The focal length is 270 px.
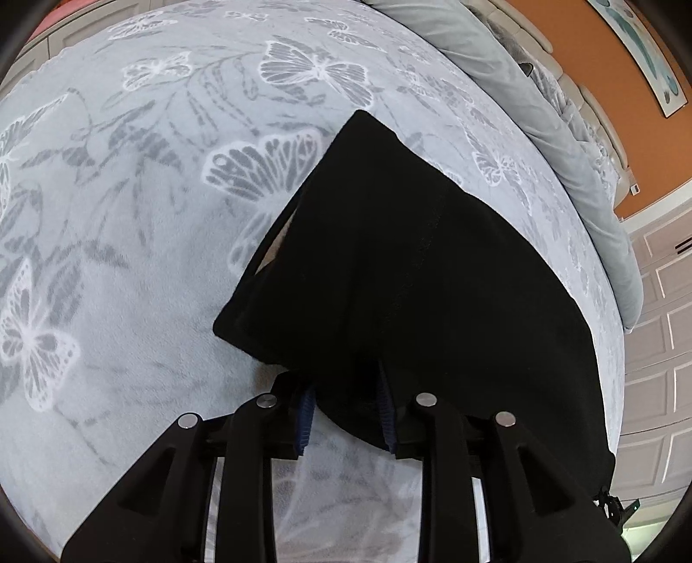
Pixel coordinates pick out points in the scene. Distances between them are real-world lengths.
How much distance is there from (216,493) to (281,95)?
25.2 centimetres

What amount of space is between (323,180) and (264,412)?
0.12 meters

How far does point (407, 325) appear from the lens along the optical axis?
14.1 centimetres

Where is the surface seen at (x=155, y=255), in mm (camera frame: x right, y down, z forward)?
(-88, -12, 101)

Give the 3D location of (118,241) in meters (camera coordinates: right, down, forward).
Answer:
(-0.109, -0.019, 0.093)

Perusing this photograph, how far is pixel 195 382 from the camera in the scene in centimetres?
9.4

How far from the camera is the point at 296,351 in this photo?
102 millimetres

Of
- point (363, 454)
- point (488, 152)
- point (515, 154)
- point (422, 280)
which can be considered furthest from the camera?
point (515, 154)

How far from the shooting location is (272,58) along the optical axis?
0.596ft

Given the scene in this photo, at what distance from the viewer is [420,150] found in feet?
0.72

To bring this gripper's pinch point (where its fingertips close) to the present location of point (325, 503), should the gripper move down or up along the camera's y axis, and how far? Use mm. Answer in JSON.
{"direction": "down", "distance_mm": 74}

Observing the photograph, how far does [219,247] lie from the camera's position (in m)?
0.12

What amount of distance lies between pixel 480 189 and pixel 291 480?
0.30 meters

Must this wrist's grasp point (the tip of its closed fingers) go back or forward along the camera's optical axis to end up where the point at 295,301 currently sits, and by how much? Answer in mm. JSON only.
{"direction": "back", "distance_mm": 23}

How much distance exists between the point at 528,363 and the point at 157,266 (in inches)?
10.52

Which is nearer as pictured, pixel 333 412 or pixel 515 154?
pixel 333 412

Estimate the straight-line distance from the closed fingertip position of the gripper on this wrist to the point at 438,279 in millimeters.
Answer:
77

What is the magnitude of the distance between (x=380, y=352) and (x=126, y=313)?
12.2 cm

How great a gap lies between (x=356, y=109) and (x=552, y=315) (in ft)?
0.93

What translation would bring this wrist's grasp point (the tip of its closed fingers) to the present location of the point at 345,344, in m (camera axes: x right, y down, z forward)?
(0.001, -0.007, -0.015)

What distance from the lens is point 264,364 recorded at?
0.362ft

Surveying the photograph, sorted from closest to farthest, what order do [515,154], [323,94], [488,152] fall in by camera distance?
[323,94], [488,152], [515,154]

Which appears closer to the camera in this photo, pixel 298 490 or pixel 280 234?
pixel 298 490

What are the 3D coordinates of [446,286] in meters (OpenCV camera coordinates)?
(0.066, 0.003, 0.163)

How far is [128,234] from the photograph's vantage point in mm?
97

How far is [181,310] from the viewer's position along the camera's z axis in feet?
0.33

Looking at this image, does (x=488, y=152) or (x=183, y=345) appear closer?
(x=183, y=345)
